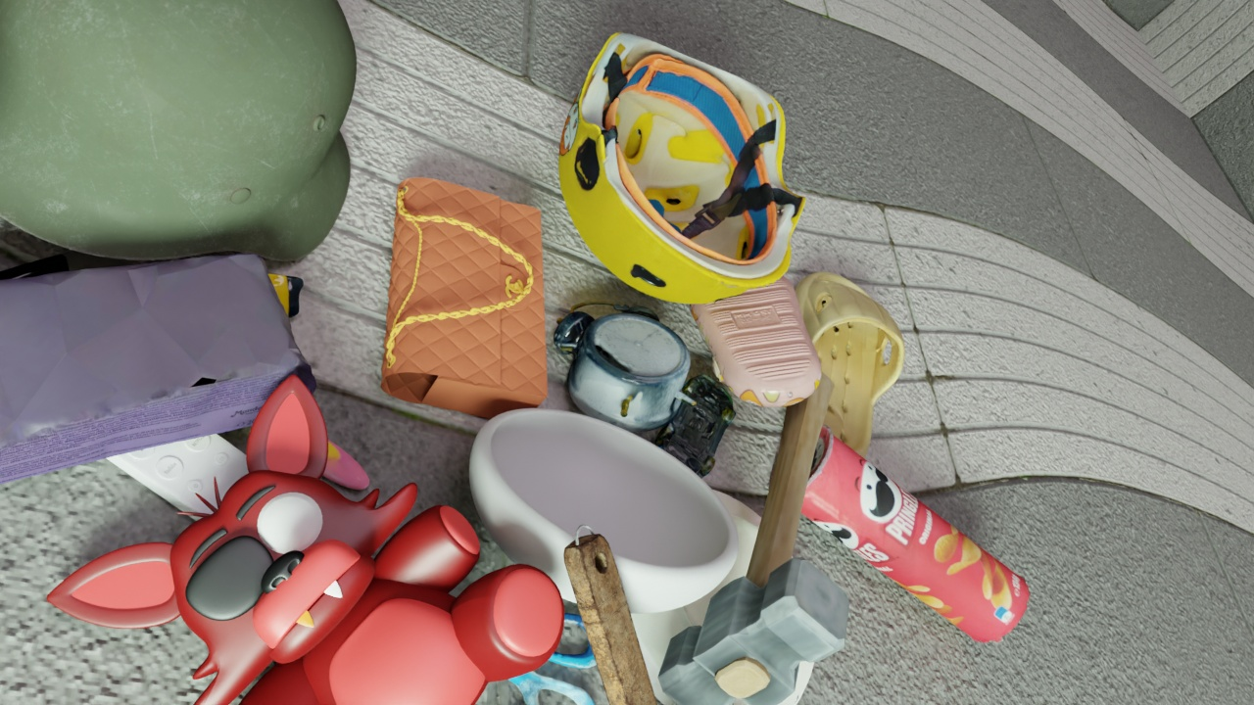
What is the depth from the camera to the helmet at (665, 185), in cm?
76.1
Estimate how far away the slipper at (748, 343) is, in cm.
76.5
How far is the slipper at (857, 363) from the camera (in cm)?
85.2
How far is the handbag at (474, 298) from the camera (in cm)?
63.8
